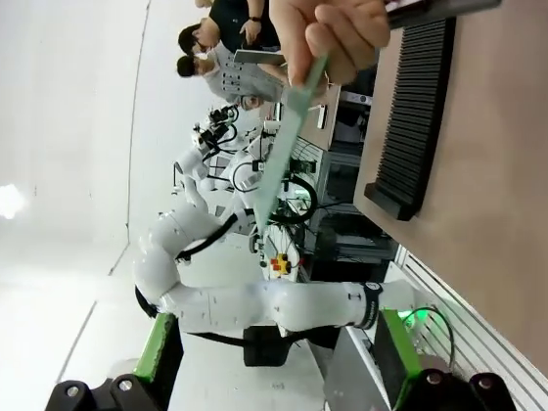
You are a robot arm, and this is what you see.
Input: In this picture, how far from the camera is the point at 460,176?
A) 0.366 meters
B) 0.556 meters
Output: B
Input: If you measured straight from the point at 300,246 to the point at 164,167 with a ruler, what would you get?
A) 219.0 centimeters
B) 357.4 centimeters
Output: B
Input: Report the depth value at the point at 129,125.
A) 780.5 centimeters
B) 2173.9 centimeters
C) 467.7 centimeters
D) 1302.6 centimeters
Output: C
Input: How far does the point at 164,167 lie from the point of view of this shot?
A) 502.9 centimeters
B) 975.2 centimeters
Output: A
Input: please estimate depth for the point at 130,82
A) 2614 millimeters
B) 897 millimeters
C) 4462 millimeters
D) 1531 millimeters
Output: C
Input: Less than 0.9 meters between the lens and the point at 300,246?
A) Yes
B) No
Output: B
